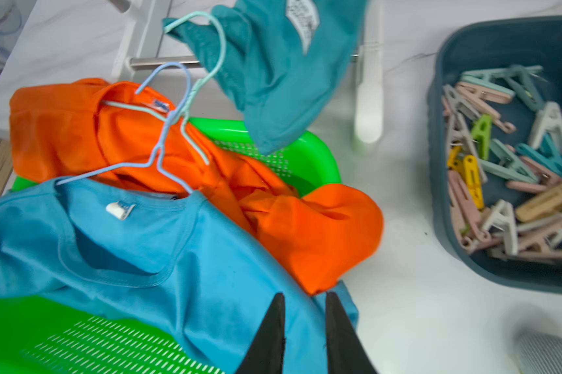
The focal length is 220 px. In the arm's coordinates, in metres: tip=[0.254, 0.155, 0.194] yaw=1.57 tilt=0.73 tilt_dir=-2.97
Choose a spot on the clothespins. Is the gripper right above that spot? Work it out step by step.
Clothespins: pixel (506, 171)
Where the gripper would land: (320, 280)
Gap right in the image ≈ 0.199 m
Gap up in the image ≈ 0.099 m
Image right, in the arm's axes = (cos(yaw), sin(yaw)) = (cos(1.57), sin(1.57)) = (0.001, 1.000)
Image up, in the arm's axes = (-sin(yaw), cos(yaw)) = (-1.000, 0.001)
Move = gap right · image right + gap up · image up = 0.199 · (0.001, 1.000) + 0.099 · (-1.000, 0.001) = (-0.099, 0.199) m
Goal = tip + move = (0.254, 0.155) + (-0.099, 0.199) = (0.155, 0.354) m
Distance to move = √((-0.099)² + 0.199²) = 0.222 m
Lined up (within 0.02 m)? 0.222 ≥ 0.02, so no
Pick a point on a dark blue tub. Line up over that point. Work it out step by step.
Dark blue tub: pixel (439, 96)
Where the gripper would land: (320, 280)
Gap right in the image ≈ 0.120 m
Gap up in the image ≈ 0.162 m
Image right, in the arm's axes = (cos(yaw), sin(yaw)) = (cos(1.57), sin(1.57)) = (0.001, 1.000)
Image up, in the arm's axes = (-sin(yaw), cos(yaw)) = (-1.000, 0.001)
Move = gap right · image right + gap up · image up = 0.120 · (0.001, 1.000) + 0.162 · (-1.000, 0.001) = (-0.162, 0.120) m
Goal = tip + move = (0.254, 0.155) + (-0.162, 0.120) = (0.092, 0.275) m
Distance to move = √((-0.162)² + 0.120²) = 0.202 m
Lined up before moving (within 0.02 m)? 0.202 ≥ 0.02, so no
